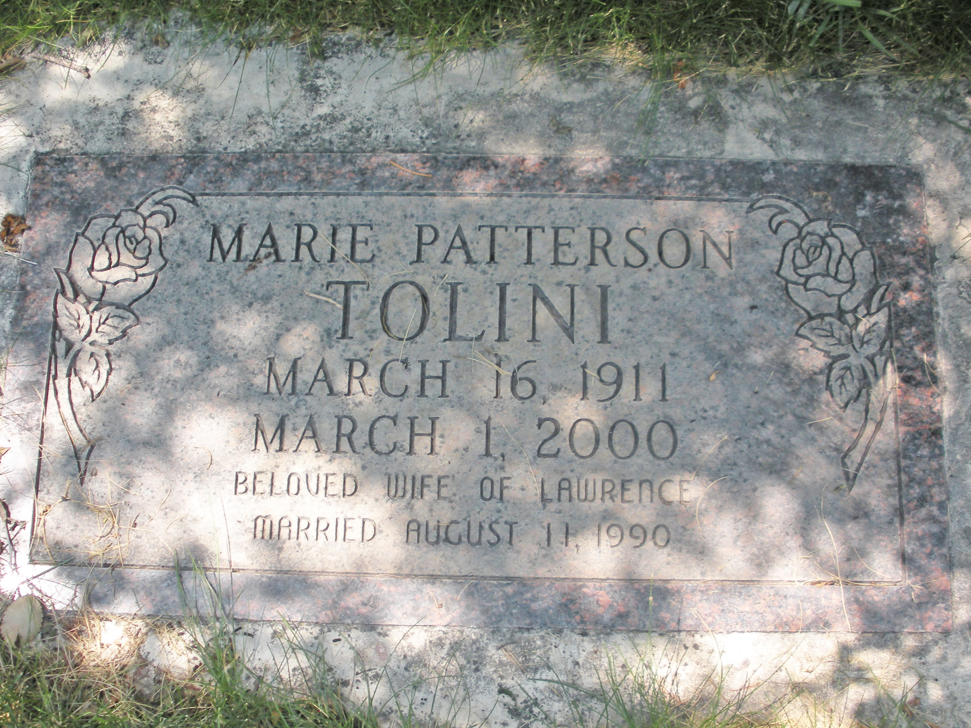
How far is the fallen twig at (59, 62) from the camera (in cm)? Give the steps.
Edges: (28, 52), (91, 75)
Real size ≈ 4.7 cm
Size in the image = √((91 - 28)² + (75 - 52)²) = 67 px
Focal length ≈ 1230 px
Depth = focal length × real size / size in the image = 1230 × 4.7 / 67 = 86.3 cm
